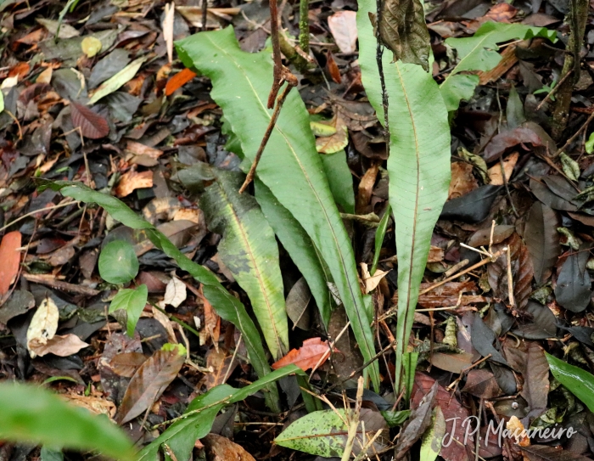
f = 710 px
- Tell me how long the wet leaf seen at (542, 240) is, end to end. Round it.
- 4 inches
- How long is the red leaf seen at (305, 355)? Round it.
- 3 inches
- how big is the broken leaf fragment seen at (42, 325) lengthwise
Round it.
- 3 inches
